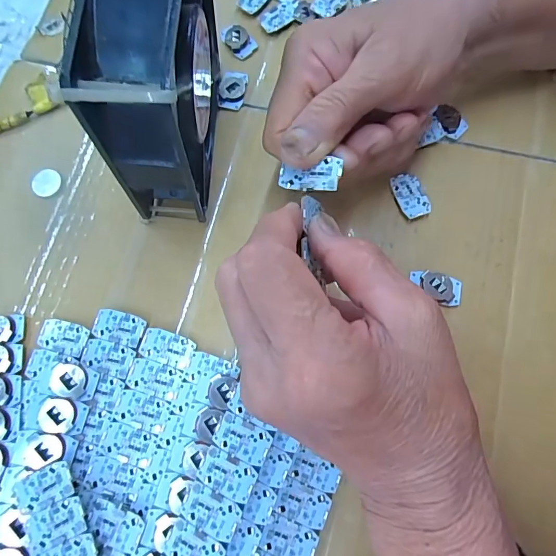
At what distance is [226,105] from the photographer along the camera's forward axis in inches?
10.78

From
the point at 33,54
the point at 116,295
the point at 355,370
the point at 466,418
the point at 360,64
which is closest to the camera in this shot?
the point at 355,370

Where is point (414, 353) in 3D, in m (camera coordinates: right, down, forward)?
(0.047, 0.026, 0.138)

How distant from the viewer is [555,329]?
9.05 inches

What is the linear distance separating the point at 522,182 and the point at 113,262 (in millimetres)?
266

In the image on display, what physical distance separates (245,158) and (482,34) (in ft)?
0.489

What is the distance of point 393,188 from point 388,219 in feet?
0.066

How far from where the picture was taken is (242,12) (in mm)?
293

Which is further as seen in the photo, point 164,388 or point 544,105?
point 544,105

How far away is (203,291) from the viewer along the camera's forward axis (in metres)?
0.245

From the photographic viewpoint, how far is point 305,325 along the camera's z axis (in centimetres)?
12.3

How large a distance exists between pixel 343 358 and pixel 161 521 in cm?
15.0

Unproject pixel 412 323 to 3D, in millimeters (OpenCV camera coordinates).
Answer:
(49, 17, 144)

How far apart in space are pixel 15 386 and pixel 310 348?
0.641 feet

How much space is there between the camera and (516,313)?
0.751 ft

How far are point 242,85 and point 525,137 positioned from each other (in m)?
0.192

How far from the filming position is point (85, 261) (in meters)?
0.252

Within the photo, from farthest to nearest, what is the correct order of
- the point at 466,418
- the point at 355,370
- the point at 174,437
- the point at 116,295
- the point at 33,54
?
1. the point at 33,54
2. the point at 116,295
3. the point at 174,437
4. the point at 466,418
5. the point at 355,370

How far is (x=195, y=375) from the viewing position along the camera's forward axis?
0.732ft

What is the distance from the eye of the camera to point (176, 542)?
0.193m

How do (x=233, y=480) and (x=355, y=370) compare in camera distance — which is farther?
(x=233, y=480)

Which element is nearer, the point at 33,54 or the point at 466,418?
the point at 466,418

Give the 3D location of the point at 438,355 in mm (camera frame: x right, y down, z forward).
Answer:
(58, 28, 143)
